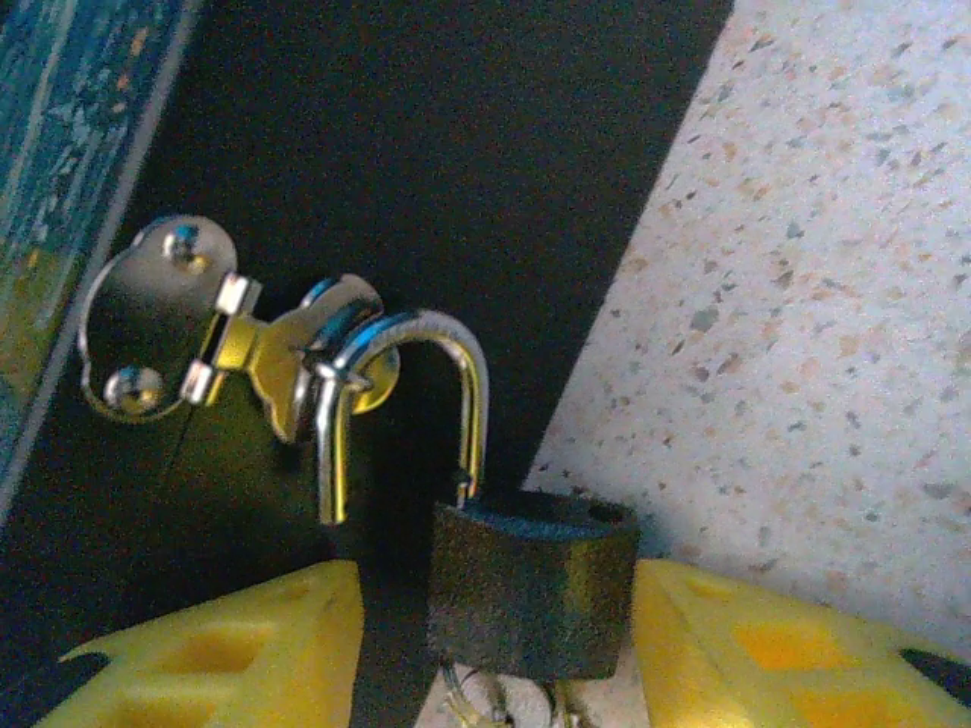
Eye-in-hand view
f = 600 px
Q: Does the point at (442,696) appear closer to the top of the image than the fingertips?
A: no
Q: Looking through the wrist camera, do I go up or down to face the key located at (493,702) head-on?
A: down
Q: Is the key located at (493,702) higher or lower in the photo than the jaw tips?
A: lower
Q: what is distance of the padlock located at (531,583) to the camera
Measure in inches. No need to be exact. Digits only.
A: 4
